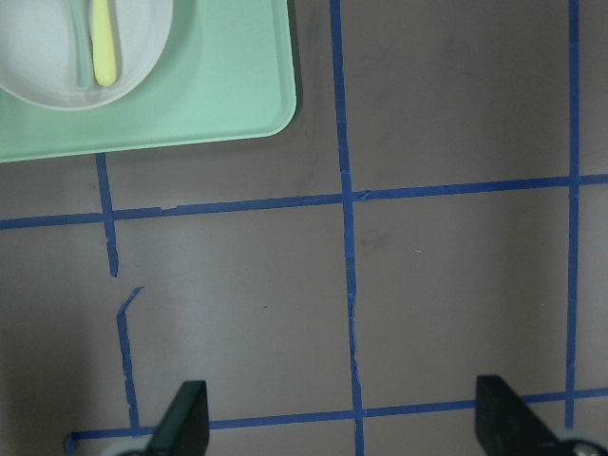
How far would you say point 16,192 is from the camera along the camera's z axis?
44.0 cm

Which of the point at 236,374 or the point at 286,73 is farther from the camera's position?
the point at 236,374

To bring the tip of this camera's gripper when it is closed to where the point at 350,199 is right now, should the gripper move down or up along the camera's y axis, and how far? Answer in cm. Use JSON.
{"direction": "up", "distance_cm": 8.9}

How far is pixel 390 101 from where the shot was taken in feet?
1.447

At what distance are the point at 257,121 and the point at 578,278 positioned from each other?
381mm

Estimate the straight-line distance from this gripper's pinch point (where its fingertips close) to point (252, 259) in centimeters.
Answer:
30.8

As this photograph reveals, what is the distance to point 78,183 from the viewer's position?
442 millimetres

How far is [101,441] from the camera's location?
484mm

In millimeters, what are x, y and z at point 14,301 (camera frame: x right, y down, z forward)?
(-302, 75, 457)

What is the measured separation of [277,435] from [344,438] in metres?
0.075

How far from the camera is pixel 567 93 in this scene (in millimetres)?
446

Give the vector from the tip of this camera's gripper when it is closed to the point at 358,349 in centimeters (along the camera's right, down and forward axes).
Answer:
(4.6, 7.2, 31.9)

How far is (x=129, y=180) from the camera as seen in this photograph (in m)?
0.443

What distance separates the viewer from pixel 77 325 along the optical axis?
46.3 cm

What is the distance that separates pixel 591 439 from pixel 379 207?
0.369 meters

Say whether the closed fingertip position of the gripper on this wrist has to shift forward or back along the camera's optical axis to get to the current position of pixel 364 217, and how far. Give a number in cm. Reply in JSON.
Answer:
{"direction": "forward", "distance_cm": 29.7}

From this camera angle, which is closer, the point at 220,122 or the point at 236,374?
the point at 220,122

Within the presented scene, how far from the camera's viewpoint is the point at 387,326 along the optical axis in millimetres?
476

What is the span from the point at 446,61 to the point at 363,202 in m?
0.162

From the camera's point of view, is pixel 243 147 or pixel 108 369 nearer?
pixel 243 147

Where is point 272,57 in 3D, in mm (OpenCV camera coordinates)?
(-32, -167, 429)

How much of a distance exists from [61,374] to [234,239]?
0.238m

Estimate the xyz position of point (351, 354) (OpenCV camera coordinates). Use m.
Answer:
(0.050, 0.136, 0.480)

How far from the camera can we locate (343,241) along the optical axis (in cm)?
46.1

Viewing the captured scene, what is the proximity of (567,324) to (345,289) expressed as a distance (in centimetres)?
25.0
